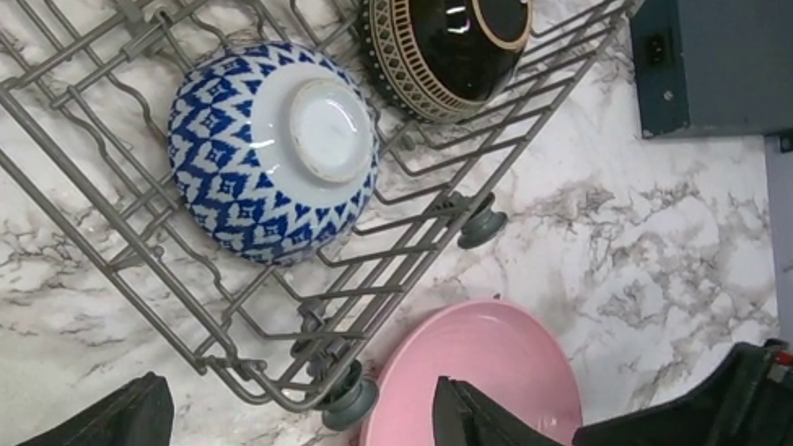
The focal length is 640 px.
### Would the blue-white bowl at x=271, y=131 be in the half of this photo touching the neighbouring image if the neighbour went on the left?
yes

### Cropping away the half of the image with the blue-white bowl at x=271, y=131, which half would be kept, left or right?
right

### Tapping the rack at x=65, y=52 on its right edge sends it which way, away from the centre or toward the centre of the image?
away from the centre

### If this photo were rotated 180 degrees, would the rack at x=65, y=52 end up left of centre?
no

